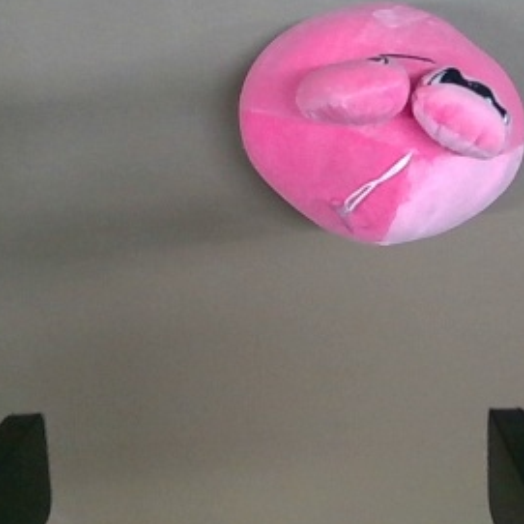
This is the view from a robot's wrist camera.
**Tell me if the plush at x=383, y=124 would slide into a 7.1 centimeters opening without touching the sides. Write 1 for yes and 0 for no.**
0

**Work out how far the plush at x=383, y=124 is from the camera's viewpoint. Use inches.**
16.5 inches

